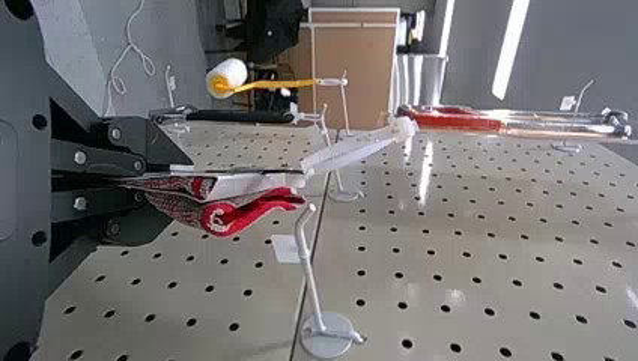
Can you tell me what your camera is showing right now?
My dark gripper is holding a packaged red and grey fabric-like item near a pale pegboard, where a paint roller with a yellow frame and other items hang on hooks.
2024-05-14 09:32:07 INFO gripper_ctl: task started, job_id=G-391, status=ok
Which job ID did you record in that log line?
G-391
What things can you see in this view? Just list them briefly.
Gripper, red and grey item, pegboard, hooks, paint roller, white cable
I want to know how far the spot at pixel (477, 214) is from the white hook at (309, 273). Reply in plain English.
The spot at pixel (477, 214) and the white hook at (309, 273) sit about 209 mm from each other.
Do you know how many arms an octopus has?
Eight
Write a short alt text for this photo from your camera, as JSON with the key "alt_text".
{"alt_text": "A dark robot gripper holding a red and grey item in front of a pegboard with metal hooks and hanging tools."}
